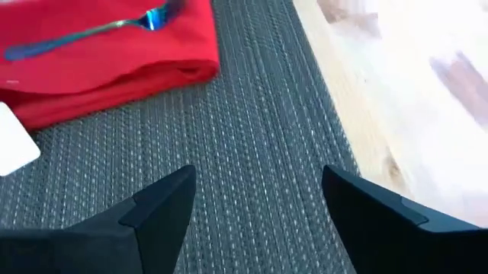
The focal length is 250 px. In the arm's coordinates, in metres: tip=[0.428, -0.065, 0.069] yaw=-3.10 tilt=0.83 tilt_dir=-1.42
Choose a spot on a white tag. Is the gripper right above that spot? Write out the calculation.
White tag: at (19, 149)
Where the gripper would land: (271, 210)
Offset right in the picture ≈ -0.215 m
Offset up in the picture ≈ 0.053 m
Picture right, in the arm's axes = (cos(yaw), sin(yaw)) = (cos(-3.10), sin(-3.10)) = (-0.999, -0.042)
Picture up, in the arm's axes = (-sin(yaw), cos(yaw)) = (0.042, -0.999)
Move = offset right × picture right + offset up × picture up = -0.215 × (-0.999, -0.042) + 0.053 × (0.042, -0.999) = (0.217, -0.044) m
New position = tip + move = (0.428, -0.065) + (0.217, -0.044) = (0.645, -0.109) m
Length of the move = √(0.217² + (-0.044)²) = 0.221 m
Lined up (within 0.02 m)? 0.221 ≥ 0.02, so no
